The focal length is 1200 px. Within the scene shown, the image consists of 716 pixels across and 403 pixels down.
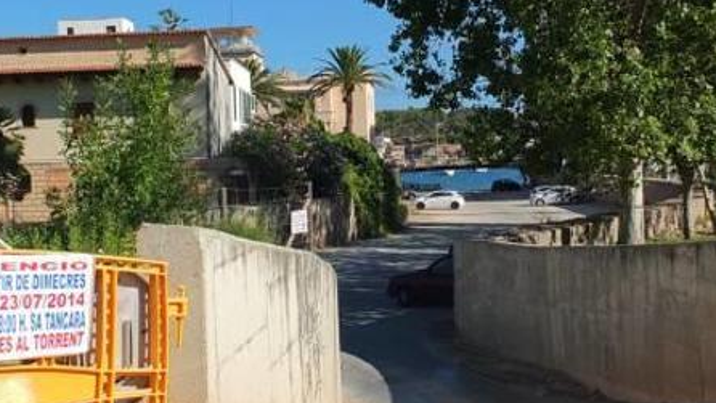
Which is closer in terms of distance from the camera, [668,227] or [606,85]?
[606,85]

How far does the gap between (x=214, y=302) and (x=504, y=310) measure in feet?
44.8

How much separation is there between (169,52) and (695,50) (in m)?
8.84

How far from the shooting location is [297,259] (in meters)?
11.3

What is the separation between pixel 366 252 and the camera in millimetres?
44006

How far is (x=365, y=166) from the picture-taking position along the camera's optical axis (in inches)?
2101

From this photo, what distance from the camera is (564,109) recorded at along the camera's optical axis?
59.6ft

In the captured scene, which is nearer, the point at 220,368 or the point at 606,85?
the point at 220,368

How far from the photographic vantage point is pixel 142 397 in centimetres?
505

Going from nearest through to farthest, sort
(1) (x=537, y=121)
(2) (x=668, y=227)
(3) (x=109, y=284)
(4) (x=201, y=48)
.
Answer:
(3) (x=109, y=284) → (1) (x=537, y=121) → (2) (x=668, y=227) → (4) (x=201, y=48)

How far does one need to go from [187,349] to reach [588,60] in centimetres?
1208

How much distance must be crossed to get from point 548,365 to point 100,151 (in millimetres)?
7346

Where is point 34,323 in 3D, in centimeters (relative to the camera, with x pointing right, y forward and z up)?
(-122, 443, -46)

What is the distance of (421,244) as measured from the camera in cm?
4816

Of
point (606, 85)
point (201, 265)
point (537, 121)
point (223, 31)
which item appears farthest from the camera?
point (223, 31)

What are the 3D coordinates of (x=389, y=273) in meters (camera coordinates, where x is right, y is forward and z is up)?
(0.92, 36.34, -2.17)

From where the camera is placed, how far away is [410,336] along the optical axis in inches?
930

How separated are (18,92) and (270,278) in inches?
1500

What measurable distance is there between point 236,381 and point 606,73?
11099 mm

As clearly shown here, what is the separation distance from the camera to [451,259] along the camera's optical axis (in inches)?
1073

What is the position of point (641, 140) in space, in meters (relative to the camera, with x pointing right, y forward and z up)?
(4.02, 17.64, 0.87)

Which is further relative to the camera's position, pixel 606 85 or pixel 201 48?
pixel 201 48

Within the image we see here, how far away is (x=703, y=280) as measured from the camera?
13.8 metres
